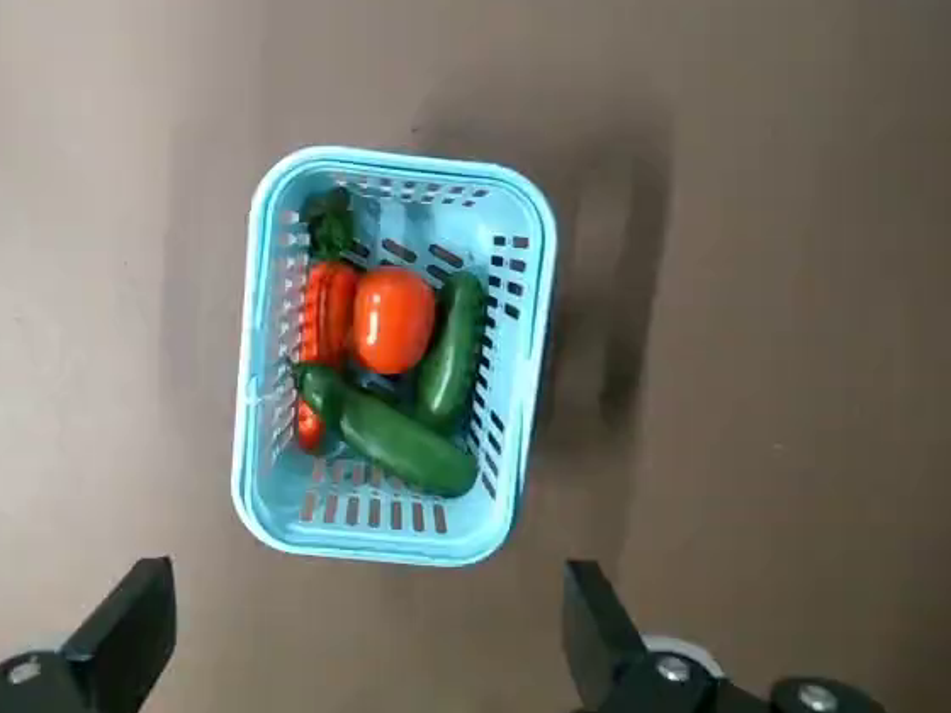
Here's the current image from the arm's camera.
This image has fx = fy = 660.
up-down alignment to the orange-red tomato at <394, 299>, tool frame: 0.04 meters up
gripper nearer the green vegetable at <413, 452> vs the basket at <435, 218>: The green vegetable
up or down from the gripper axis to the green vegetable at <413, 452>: Down
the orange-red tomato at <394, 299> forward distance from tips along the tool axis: 0.36 meters
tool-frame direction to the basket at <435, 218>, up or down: Up
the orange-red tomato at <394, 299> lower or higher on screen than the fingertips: Higher
